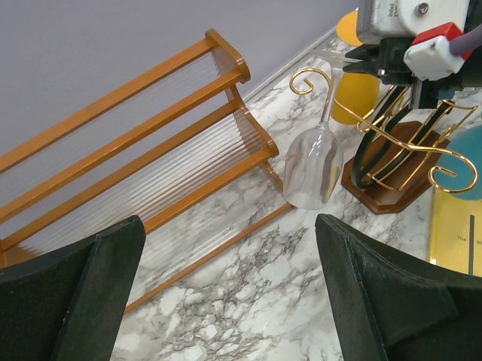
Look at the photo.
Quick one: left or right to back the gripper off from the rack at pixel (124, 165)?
right
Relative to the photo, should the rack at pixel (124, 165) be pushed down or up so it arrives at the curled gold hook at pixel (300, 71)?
up
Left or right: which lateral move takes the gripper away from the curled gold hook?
left
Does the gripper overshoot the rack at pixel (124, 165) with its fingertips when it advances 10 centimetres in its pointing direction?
no
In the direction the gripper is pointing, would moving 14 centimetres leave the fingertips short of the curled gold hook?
yes
